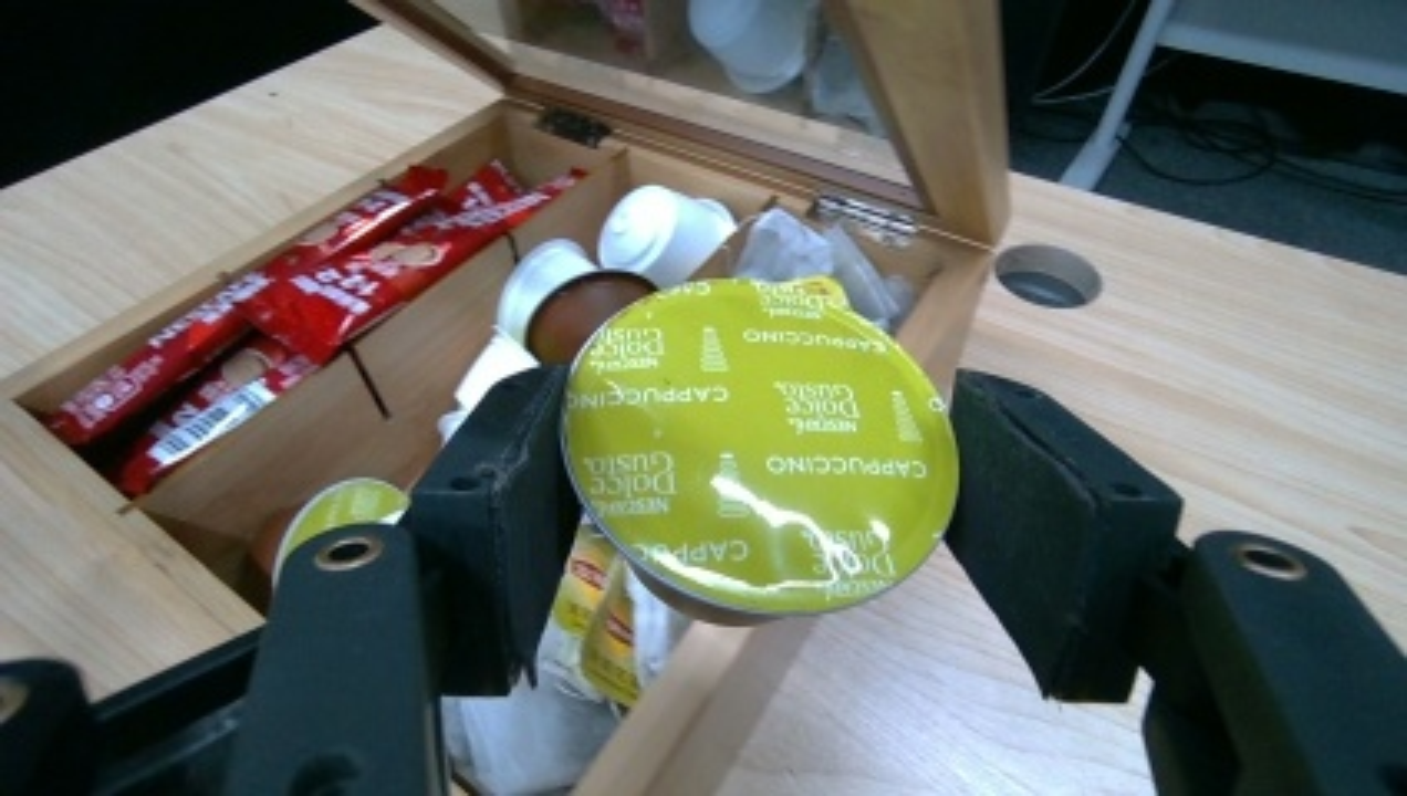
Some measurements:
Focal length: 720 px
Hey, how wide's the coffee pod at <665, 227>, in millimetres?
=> about 38 millimetres
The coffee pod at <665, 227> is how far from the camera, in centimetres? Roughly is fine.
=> about 25 centimetres
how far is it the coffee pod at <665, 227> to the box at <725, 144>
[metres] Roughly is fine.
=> about 0.04 metres
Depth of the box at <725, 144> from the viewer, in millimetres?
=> about 266 millimetres
